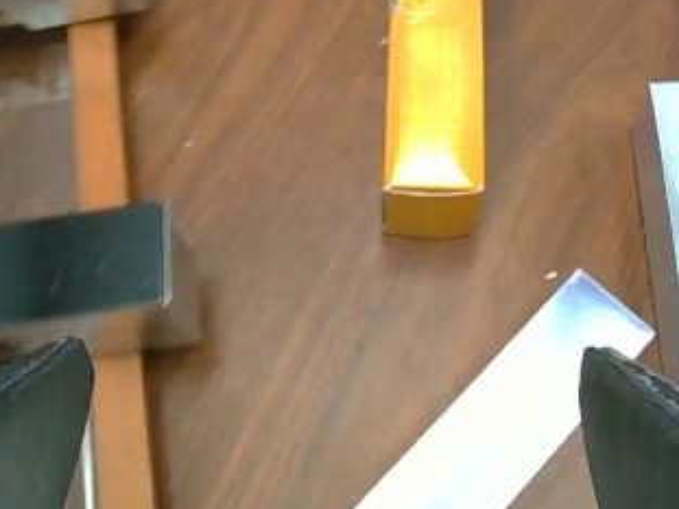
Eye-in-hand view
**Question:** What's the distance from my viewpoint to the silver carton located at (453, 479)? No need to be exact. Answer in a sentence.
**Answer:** The estimated depth of the silver carton located at (453, 479) from the camera is 0.29m.

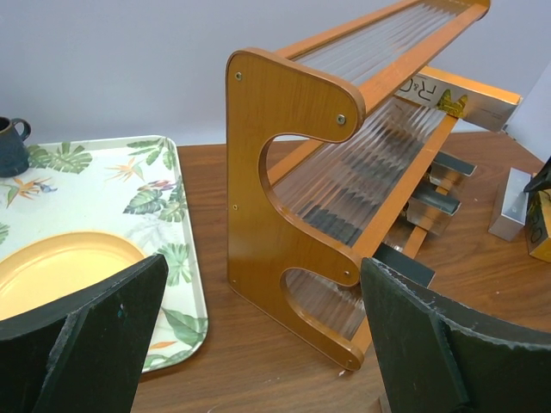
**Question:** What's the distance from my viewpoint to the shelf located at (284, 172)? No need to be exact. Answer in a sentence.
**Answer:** The estimated depth of the shelf located at (284, 172) from the camera is 0.38m.

